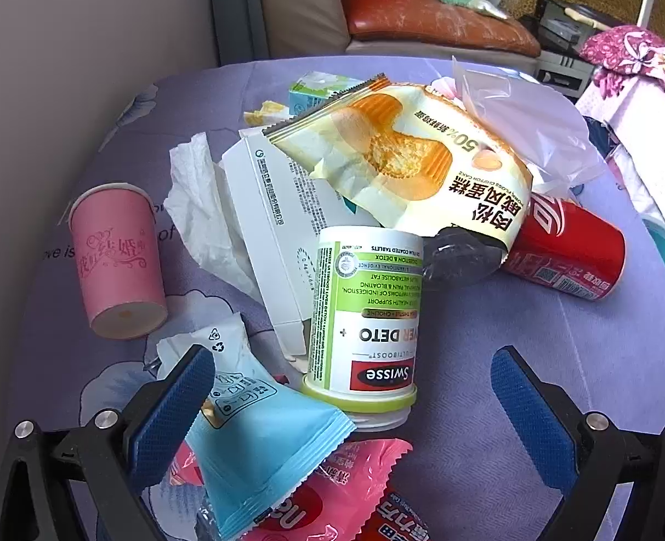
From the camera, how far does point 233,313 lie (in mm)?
208

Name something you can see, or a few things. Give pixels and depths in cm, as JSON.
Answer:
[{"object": "white carton", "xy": [272, 229], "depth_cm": 17.9}, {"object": "pink paper cup", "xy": [115, 261], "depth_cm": 17.4}, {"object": "Swisse supplement bottle", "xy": [367, 317], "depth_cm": 13.8}, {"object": "light-blue wrapper", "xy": [261, 449], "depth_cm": 10.7}, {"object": "yellow cake wrapper", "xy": [404, 156], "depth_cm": 16.5}]

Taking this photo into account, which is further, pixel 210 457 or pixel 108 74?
pixel 108 74

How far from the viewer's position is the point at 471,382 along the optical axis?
18.0 cm

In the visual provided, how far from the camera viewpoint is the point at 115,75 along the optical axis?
0.383 meters

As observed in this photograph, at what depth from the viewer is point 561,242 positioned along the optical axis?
172mm

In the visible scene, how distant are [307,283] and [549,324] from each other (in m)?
0.165

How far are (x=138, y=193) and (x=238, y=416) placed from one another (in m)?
0.171

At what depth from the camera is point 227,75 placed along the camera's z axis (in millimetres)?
386

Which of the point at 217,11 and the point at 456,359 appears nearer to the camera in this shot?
the point at 456,359

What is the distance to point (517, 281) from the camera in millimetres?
213

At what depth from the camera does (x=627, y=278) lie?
0.206 meters

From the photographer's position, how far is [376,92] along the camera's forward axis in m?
0.173

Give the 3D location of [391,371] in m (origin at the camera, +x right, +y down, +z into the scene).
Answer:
(0.025, 0.043, 0.138)

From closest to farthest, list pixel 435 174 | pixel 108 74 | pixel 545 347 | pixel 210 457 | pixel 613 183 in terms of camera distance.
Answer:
pixel 210 457 < pixel 435 174 < pixel 545 347 < pixel 613 183 < pixel 108 74

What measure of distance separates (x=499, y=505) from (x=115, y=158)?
0.458 metres

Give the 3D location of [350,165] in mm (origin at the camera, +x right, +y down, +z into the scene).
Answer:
(8, -50, 154)

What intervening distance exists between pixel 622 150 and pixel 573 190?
47.8cm
